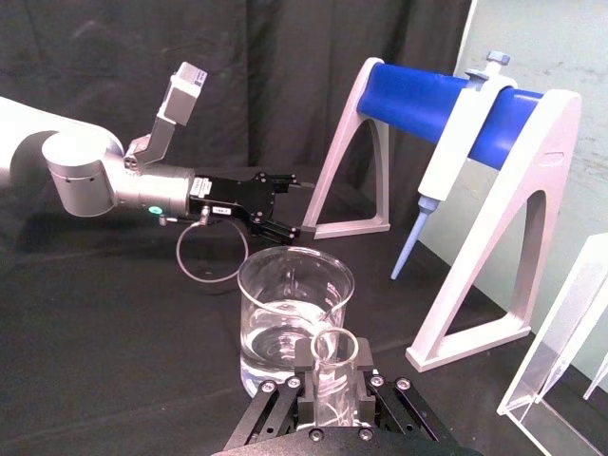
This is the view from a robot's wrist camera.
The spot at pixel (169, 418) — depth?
31.6 cm
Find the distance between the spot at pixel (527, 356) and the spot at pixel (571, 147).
18.4 cm
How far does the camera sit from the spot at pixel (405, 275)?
55.6 cm
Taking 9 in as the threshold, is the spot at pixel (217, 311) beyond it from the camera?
yes
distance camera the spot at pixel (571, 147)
31.5 cm
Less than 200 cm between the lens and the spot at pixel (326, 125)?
yes
